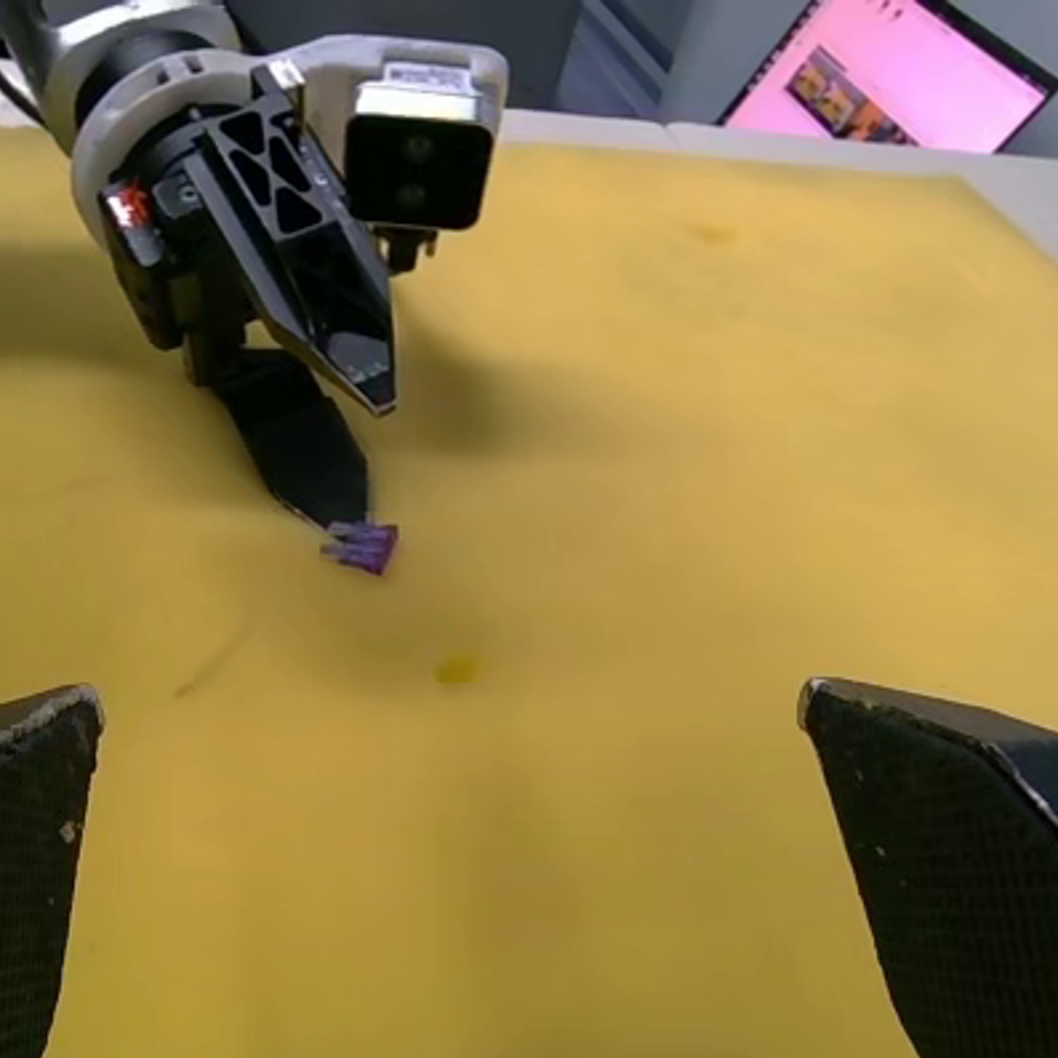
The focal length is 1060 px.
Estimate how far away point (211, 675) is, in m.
0.248
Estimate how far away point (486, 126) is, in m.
0.280
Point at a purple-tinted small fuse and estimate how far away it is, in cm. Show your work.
Pixel: (366, 547)
Opposite edges: (329, 536), (393, 552)
Size in the image = √((393 − 329)² + (552 − 536)²) = 66 px
True size ≈ 1.8 cm
Distance = focal length × true size ÷ size in the image = 1060 × 1.8 ÷ 66 = 28.9 cm
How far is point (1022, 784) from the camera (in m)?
0.072
